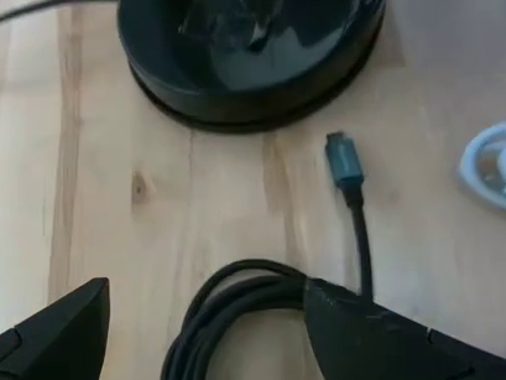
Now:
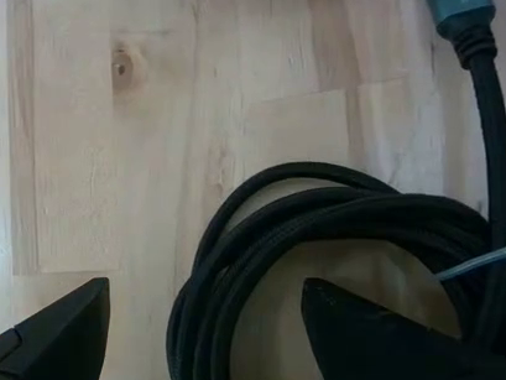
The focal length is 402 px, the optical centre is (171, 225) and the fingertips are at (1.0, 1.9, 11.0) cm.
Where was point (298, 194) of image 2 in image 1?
[252, 279]
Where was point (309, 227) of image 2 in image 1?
[261, 297]
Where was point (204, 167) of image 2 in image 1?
[192, 260]
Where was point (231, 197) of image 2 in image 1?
[210, 279]
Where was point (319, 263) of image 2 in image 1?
[266, 329]
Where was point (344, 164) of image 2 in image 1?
[283, 262]
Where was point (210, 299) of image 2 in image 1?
[193, 350]
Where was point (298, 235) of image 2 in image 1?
[253, 303]
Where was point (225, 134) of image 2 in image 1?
[206, 238]
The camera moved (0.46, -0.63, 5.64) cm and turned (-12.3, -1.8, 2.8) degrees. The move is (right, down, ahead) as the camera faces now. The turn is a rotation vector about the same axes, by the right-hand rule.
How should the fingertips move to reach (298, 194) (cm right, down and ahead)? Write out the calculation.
Same point in image 1: (252, 279)
Lens distortion: small
With the camera's turn undone = (252, 279) rotated by (12.3, 1.8, -2.8) degrees = (265, 188)
Parallax in x = 265 − 298 = -33 px
Pixels from centre = 265 − 171 = 94 px
Depth = (focal length × move right − pixels from centre × move ahead) / parallax = (402 × 0.46 − 94 × 5.64) / (-33) = (184.92 − 530.16) / (-33) = -345.24 / (-33) = 10.5 cm
Right of the camera = (x − centre x) × depth / focal length = (298 − 171) × 10.5 / 402 = 3.3 cm
Down from the camera = (y − centre y) × depth / focal length = (194 − 225) × 10.5 / 402 = -0.8 cm
From the fingertips = (right, down, depth) − fingertips = (3.3, -0.8, 10.5) − (1.0, 1.9, 11.0) = (2.3, -2.7, -0.5) cm
Between the fingers? no
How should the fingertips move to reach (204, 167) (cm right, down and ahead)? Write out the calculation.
Same point in image 1: (192, 260)
Lens distortion: small
With the camera's turn undone = (192, 260) rotated by (12.3, 1.8, -2.8) degrees = (204, 172)
Parallax in y = 172 − 167 = 5 px, too small to triangulate
Estimated depth ≈ 12.4 cm
Right of the camera = (x − centre x) × depth / focal length = (204 − 171) × 12.4 / 402 = 1.0 cm
Down from the camera = (y − centre y) × depth / focal length = (167 − 225) × 12.4 / 402 = -1.8 cm
From the fingertips = (right, down, depth) − fingertips = (1.0, -1.8, 12.4) − (1.0, 1.9, 11.0) = (0.0, -3.7, 1.4) cm
Between the fingers? no
